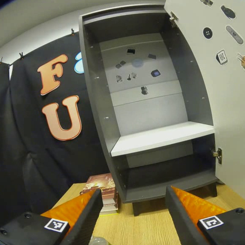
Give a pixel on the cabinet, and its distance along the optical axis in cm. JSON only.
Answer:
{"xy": [152, 102], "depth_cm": 64.9}

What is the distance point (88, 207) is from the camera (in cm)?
9.5

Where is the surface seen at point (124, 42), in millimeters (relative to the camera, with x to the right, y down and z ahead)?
(1, -521, 649)

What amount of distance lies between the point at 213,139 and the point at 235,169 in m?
0.145

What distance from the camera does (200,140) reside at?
0.489m

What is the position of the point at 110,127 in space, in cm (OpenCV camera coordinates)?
(-4.4, 2.2, 48.3)

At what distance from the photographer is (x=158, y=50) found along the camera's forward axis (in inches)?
24.97

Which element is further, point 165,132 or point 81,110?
point 81,110

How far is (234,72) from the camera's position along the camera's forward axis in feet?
0.637

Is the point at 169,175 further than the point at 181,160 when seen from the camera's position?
No

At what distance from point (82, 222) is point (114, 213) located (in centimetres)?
52.6

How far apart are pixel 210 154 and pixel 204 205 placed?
41.0 centimetres

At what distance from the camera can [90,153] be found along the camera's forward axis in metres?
0.867

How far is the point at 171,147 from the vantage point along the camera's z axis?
615mm

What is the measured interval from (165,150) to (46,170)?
2.947 feet

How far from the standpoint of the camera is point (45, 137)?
890 mm

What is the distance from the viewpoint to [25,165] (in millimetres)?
767
